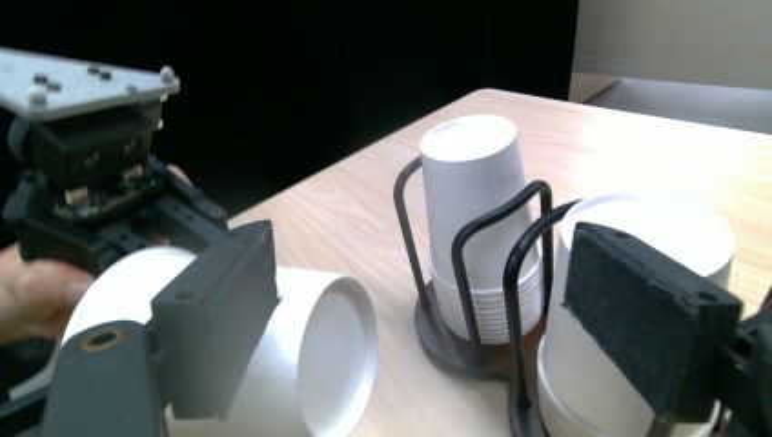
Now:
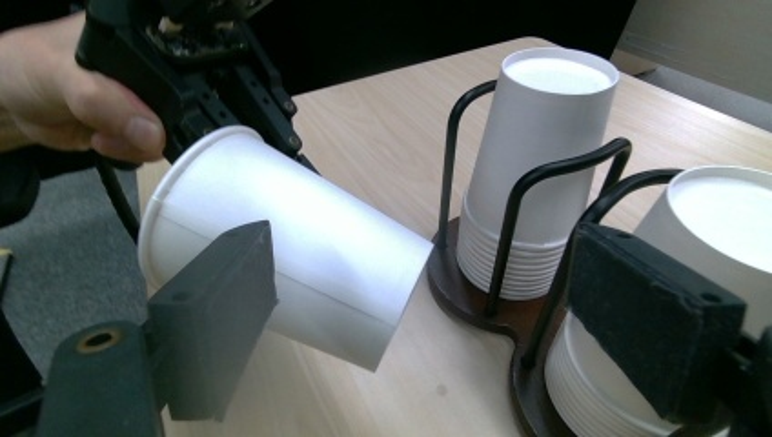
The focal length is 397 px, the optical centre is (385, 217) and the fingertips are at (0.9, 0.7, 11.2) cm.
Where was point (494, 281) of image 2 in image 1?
[470, 330]
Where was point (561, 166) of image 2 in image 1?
[488, 218]
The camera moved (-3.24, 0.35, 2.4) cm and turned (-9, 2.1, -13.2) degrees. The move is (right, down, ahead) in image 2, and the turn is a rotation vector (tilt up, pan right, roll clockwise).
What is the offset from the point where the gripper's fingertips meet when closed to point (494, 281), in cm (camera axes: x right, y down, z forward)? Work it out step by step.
Same point in image 1: (470, 330)
Lens distortion: small
Corrected for the turn = (470, 330) rotated by (9, -2.1, 13.2) degrees = (432, 279)
Shift in x = 432 - 494 = -62 px
Pixels from centre = 432 - 385 = 47 px
Depth = (focal length * move right - pixels from centre * move ahead) / shift = (397 * (-3.24) - 47 * 2.4) / (-62) = (-1286.28 - 112.8) / (-62) = -1399.08 / (-62) = 22.6 cm
Right of the camera = (x - centre x) * depth / focal length = (494 - 385) * 22.6 / 397 = 6.2 cm
Down from the camera = (y - centre y) * depth / focal length = (281 - 217) * 22.6 / 397 = 3.6 cm
From the fingertips = (right, down, depth) - fingertips = (6.2, 3.6, 22.6) - (0.9, 0.7, 11.2) = (5.3, 2.9, 11.4) cm
If I closed now, would that point be between the fingertips? no
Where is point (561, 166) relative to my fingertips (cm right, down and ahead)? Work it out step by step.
Same point in image 1: (488, 218)
Lens distortion: small
Corrected for the turn = (488, 218) rotated by (9, -2.1, 13.2) degrees = (478, 178)
Shift in x = 478 - 561 = -83 px
Pixels from centre = 478 - 385 = 93 px
Depth = (focal length * move right - pixels from centre * move ahead) / shift = (397 * (-3.24) - 93 * 2.4) / (-83) = (-1286.28 - 223.2) / (-83) = -1509.48 / (-83) = 18.2 cm
Right of the camera = (x - centre x) * depth / focal length = (561 - 385) * 18.2 / 397 = 8.1 cm
Down from the camera = (y - centre y) * depth / focal length = (166 - 217) * 18.2 / 397 = -2.3 cm
From the fingertips = (right, down, depth) - fingertips = (8.1, -2.3, 18.2) - (0.9, 0.7, 11.2) = (7.2, -3.0, 7.0) cm
If I closed now, would that point be between the fingertips? no
